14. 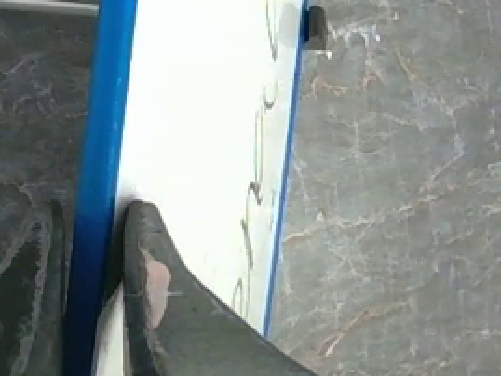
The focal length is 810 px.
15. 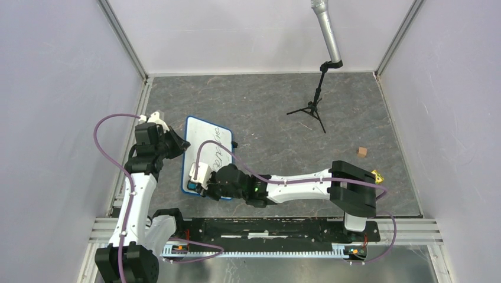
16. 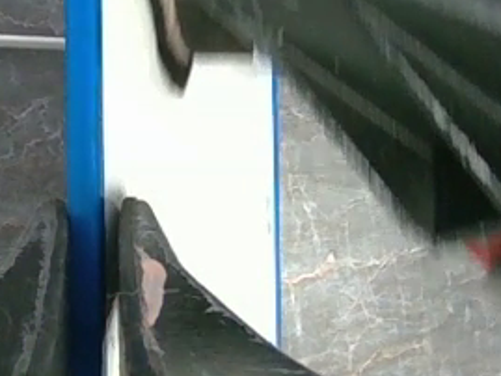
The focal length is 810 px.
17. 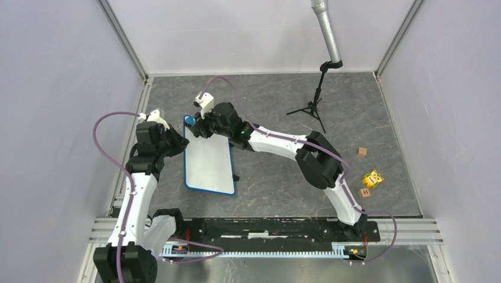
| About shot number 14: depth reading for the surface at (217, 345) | 85 mm. |
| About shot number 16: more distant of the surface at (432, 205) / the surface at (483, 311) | The surface at (483, 311). |
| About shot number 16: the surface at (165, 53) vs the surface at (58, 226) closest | The surface at (58, 226). |
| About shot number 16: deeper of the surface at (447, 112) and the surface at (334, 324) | The surface at (334, 324). |
